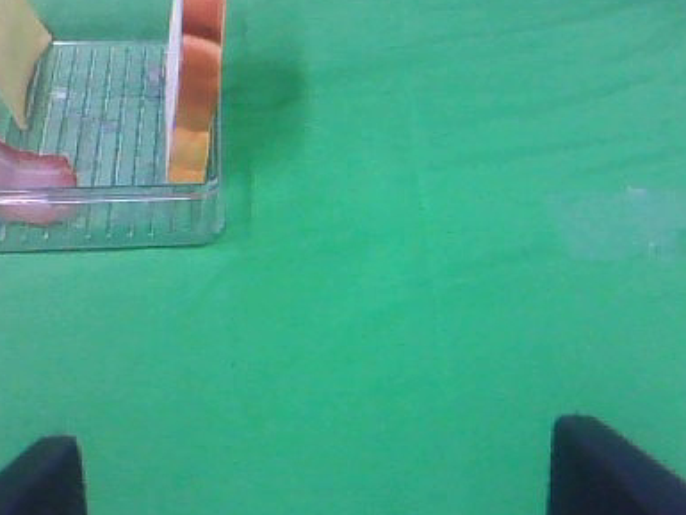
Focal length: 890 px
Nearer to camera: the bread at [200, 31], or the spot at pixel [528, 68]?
bread at [200, 31]
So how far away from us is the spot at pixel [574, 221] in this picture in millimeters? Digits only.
489
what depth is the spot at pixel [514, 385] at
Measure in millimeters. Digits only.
421
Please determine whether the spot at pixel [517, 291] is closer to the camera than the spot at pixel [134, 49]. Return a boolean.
true
